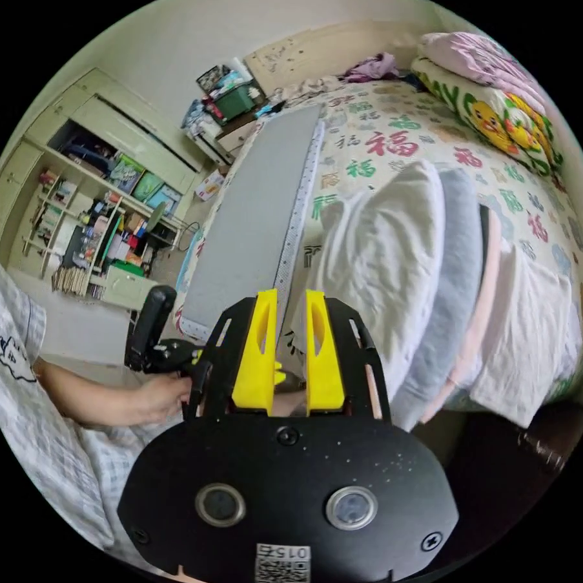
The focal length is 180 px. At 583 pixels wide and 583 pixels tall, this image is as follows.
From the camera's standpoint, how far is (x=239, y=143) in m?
1.660

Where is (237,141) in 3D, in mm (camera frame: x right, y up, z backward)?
(-620, 1752, -1646)

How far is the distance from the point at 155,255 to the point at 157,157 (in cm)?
163.8

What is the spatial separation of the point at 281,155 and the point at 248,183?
242 millimetres

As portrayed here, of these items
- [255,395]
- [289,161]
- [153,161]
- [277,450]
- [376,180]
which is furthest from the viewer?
[153,161]

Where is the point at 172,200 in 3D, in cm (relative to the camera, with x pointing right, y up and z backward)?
(-189.7, 146.4, -231.5)

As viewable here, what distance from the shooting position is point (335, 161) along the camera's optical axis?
2.179 feet

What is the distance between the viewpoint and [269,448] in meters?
0.040

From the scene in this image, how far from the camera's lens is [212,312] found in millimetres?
666

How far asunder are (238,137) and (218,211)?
151.0cm

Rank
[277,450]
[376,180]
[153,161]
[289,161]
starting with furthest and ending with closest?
[153,161] > [289,161] > [376,180] > [277,450]

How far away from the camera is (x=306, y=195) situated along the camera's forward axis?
0.674 m

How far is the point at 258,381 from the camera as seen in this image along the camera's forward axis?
65 millimetres

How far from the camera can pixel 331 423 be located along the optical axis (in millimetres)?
46

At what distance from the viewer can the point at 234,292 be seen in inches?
25.44

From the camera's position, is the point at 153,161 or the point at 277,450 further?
the point at 153,161

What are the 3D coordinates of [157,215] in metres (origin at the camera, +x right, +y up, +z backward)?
(-1.604, 0.916, -1.713)

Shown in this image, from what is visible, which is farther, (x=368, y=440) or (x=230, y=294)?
(x=230, y=294)

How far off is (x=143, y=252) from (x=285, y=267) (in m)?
3.061

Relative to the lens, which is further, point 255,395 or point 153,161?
point 153,161

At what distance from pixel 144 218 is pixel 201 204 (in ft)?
2.955

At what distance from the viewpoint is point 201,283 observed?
755mm

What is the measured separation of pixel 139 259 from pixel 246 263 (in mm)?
2771
